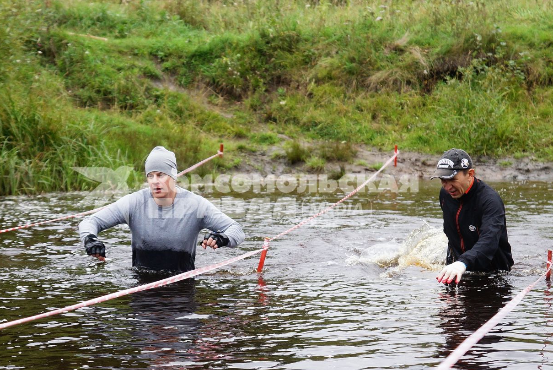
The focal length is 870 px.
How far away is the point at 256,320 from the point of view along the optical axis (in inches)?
274

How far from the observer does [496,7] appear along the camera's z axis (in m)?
21.5

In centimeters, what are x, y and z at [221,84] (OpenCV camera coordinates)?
(-129, -235, 2042)

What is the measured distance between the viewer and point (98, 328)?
21.7 ft

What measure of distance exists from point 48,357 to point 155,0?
18427 millimetres

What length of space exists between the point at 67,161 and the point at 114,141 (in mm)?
1474

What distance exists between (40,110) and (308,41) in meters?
8.36

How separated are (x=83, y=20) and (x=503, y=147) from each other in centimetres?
1059

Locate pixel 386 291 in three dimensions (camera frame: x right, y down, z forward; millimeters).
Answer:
(1015, 986, 8118)

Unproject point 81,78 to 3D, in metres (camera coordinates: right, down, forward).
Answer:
(-4.33, -2.36, 19.22)

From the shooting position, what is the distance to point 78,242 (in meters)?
10.2

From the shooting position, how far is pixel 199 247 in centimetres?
1093

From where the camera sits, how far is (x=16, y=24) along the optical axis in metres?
14.8

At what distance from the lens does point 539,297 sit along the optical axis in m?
7.76

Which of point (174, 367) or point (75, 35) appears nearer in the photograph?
point (174, 367)

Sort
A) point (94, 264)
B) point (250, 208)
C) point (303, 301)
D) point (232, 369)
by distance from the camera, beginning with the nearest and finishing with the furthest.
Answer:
1. point (232, 369)
2. point (303, 301)
3. point (94, 264)
4. point (250, 208)

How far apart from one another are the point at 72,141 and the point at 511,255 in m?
8.78

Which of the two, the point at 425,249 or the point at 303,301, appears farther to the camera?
the point at 425,249

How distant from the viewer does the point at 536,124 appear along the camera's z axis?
59.6 ft

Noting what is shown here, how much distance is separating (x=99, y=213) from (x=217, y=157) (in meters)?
8.95

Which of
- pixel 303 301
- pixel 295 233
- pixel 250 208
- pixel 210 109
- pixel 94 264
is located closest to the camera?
pixel 303 301

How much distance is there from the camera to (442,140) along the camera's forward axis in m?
18.0
